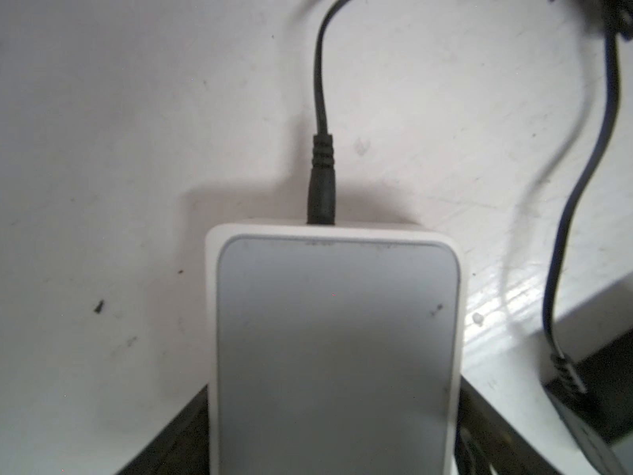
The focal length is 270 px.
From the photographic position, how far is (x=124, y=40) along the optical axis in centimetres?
8.7

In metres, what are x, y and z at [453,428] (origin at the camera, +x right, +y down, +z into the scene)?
(0.040, 0.051, 0.075)

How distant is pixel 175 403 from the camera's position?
10.4 cm

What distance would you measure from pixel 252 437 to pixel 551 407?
10.8cm

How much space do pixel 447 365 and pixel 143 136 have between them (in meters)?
0.114

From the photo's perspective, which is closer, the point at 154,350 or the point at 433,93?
the point at 433,93

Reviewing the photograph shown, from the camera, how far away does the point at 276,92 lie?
0.279 ft

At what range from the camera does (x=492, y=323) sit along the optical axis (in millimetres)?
91

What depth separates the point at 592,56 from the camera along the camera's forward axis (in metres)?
0.077

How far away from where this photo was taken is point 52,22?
88 mm

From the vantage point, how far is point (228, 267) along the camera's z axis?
73 millimetres

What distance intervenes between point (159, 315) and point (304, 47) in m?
0.097

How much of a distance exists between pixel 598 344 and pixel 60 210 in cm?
19.3

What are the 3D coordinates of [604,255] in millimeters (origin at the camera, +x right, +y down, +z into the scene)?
(99, 6, 85)

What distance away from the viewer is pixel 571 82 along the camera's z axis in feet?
0.256
